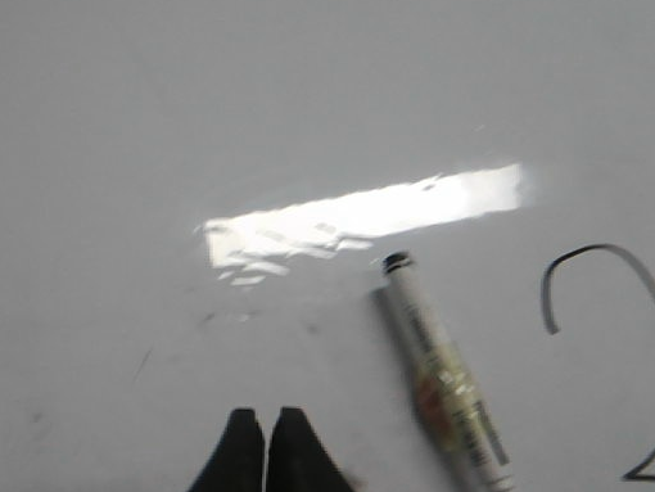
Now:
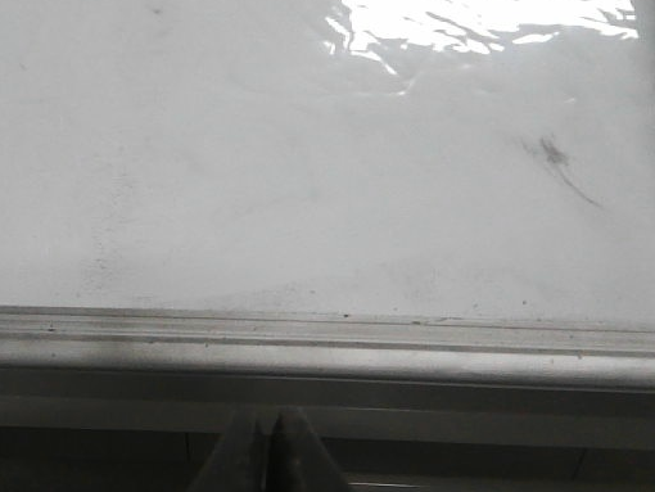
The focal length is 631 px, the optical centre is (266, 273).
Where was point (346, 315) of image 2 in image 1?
out of view
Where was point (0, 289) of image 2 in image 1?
out of view
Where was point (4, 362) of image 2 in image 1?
out of view
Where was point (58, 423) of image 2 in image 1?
out of view
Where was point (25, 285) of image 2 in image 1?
out of view
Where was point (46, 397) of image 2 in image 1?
out of view
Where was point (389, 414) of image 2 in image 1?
out of view
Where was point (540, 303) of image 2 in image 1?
out of view
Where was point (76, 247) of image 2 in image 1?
out of view
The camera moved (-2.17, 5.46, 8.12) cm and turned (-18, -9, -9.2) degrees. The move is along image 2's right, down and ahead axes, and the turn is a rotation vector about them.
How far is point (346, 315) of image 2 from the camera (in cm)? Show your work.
In image 1: out of view, so can't triangulate
Estimated depth ≈ 20.8 cm
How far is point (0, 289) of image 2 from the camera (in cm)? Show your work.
In image 1: out of view, so can't triangulate
Estimated depth ≈ 21.7 cm
